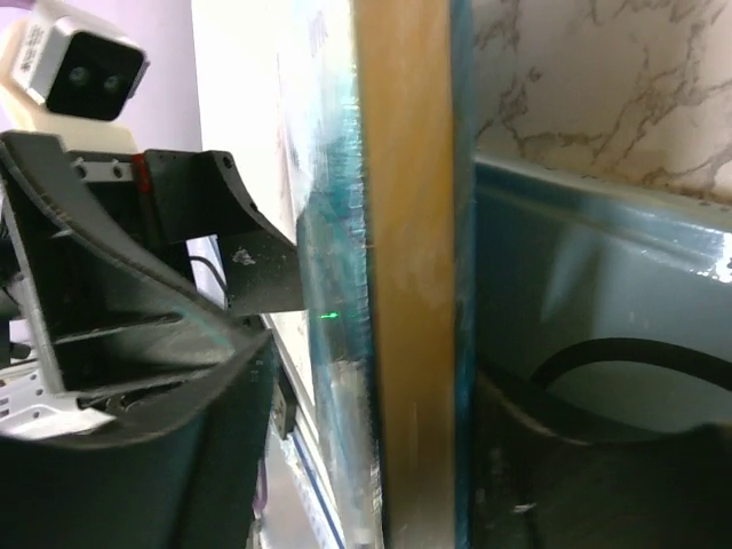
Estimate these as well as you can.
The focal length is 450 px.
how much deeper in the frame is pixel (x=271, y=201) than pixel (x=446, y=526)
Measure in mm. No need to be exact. 237
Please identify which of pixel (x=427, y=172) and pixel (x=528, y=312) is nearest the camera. pixel (x=427, y=172)
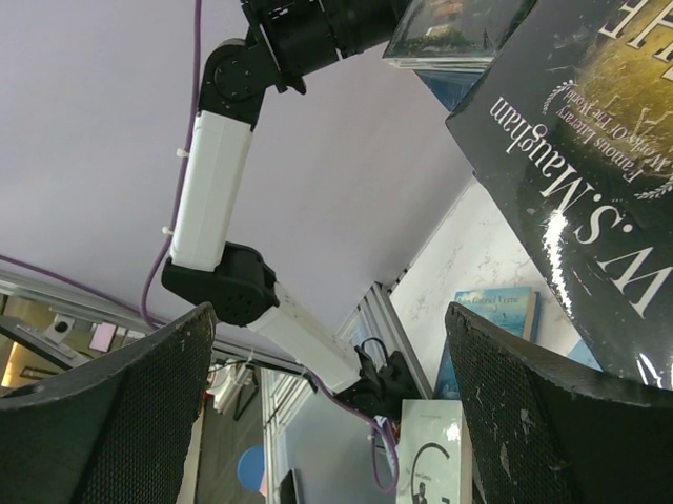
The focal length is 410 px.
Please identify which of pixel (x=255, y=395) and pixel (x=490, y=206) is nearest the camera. pixel (x=490, y=206)
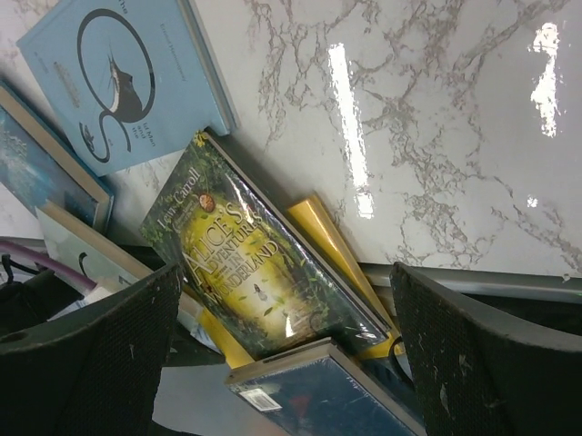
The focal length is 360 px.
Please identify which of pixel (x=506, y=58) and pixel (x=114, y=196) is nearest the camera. pixel (x=506, y=58)
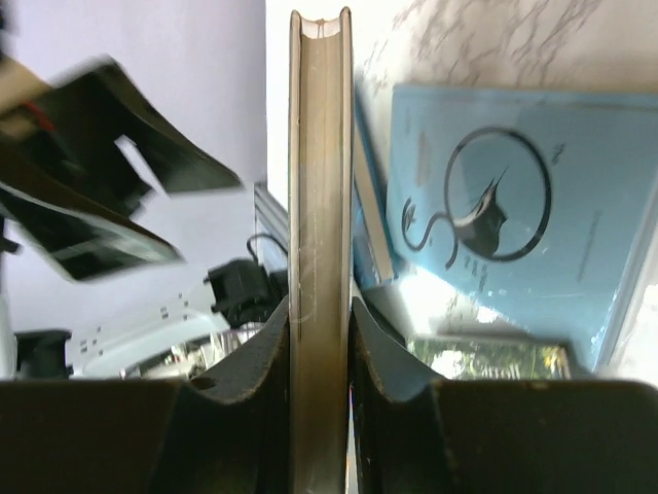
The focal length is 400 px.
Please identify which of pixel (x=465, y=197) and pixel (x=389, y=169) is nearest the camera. pixel (x=465, y=197)
